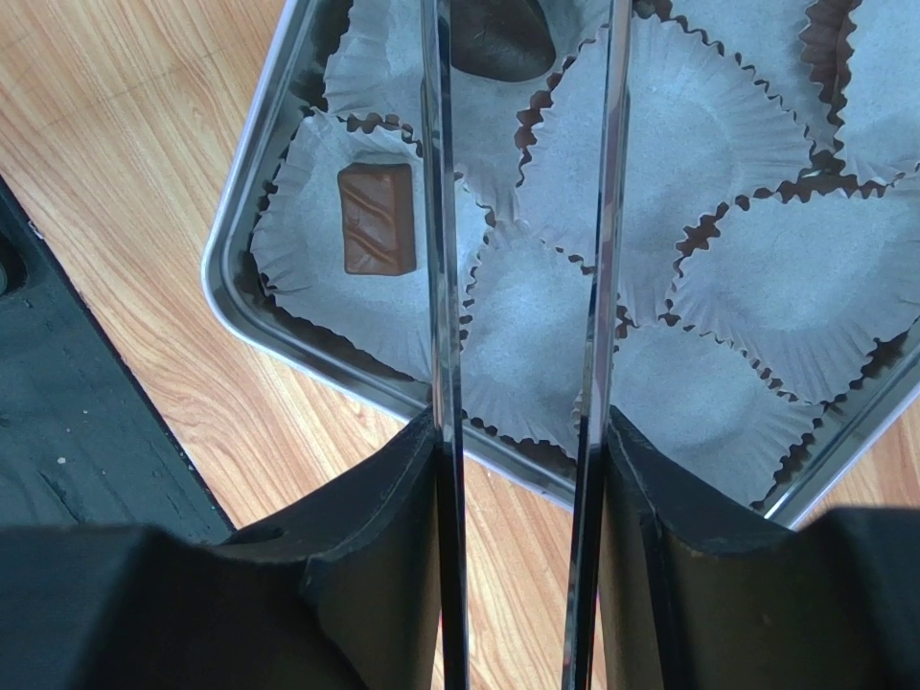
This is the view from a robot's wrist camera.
Looking at the gripper, is the tin at pixel <240, 272> off to its left or its right?
=> left
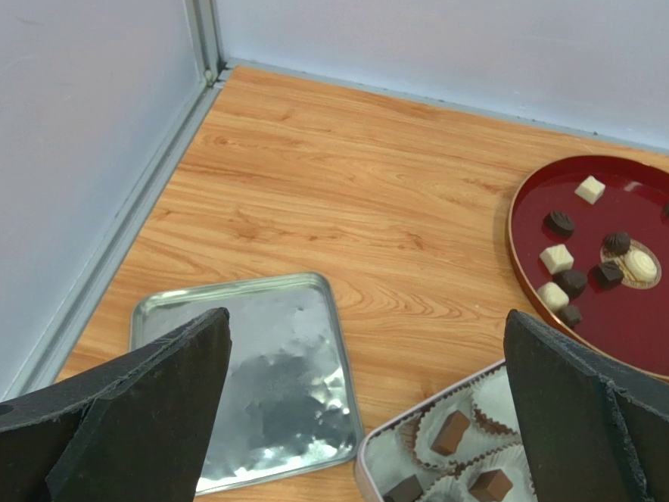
Looking at the gripper, is the chocolate at pixel <558, 260> off to its left or its right?
=> right
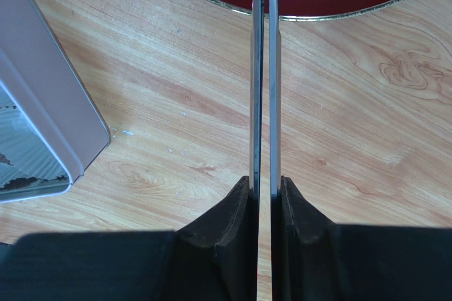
Looking at the gripper, is the open rectangular silver tin at pixel <50, 94> off to its left or its right?
=> left
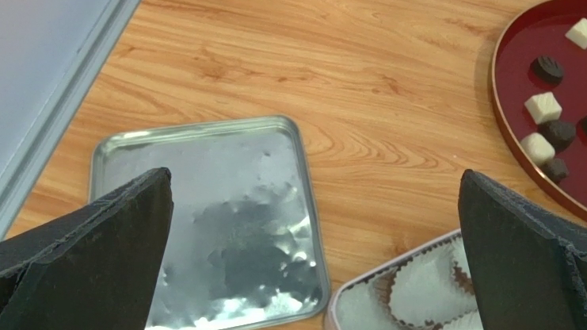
Looking at the gripper, is the lid at pixel <208, 223> off to its left or its right?
=> left
